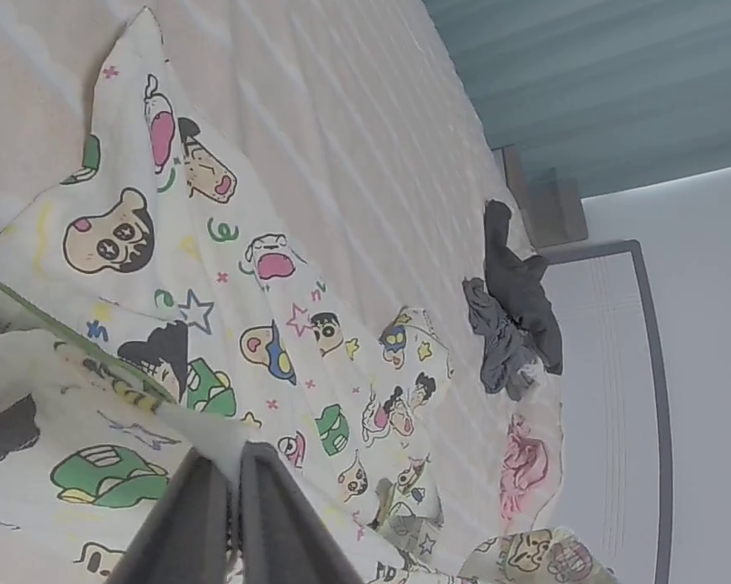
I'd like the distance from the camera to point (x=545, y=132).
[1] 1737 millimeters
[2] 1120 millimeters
[1]
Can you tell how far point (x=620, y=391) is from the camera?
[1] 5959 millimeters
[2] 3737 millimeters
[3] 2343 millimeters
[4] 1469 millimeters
[4]
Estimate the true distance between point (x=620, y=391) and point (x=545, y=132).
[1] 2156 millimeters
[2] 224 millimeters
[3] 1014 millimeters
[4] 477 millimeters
[3]
